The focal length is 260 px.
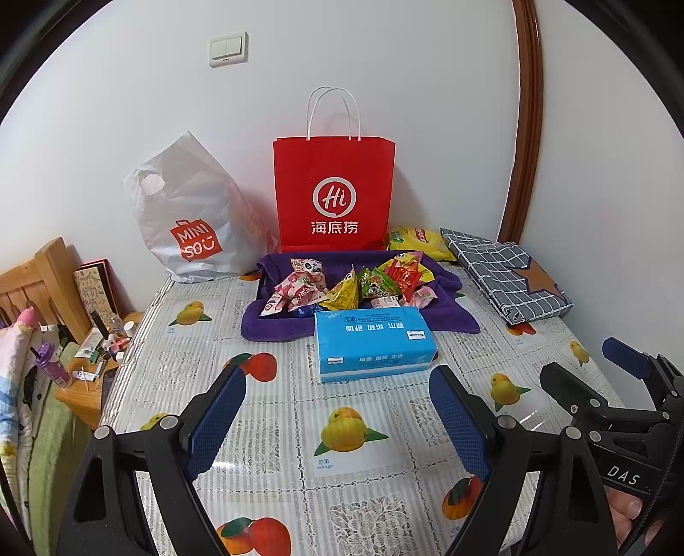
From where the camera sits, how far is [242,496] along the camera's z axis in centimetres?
20.6

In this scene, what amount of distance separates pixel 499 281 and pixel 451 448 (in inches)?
15.92

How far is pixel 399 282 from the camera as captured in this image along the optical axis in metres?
0.448

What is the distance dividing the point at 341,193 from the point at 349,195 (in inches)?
0.61

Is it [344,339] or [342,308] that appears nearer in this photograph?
[344,339]

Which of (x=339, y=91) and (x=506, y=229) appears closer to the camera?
(x=339, y=91)

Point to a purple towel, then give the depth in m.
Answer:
[274,327], 0.378 m

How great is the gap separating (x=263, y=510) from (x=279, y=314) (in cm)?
28.3

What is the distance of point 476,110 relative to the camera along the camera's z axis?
0.493 m

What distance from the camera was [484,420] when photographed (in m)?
0.072

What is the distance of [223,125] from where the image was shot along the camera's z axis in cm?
45.7

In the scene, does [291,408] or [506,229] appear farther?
[506,229]

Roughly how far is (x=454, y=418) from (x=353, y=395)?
0.828 feet

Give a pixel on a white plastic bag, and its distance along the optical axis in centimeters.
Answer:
(193,223), 41.8 centimeters

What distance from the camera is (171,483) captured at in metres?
0.044

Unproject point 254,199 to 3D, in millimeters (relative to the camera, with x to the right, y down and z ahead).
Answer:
(-199, -233, 574)

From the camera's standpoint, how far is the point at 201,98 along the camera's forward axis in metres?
0.402

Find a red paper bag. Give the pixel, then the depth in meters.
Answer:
(334,197), 0.484 meters

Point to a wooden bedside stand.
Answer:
(86,368)

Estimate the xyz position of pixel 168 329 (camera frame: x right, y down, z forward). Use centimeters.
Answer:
(-30.3, 5.7, 39.8)

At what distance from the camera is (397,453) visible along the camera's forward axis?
25.5 cm

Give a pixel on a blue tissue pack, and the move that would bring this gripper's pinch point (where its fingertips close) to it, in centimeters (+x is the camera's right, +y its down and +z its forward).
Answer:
[374, 342], offset (4.6, 2.2, 19.1)
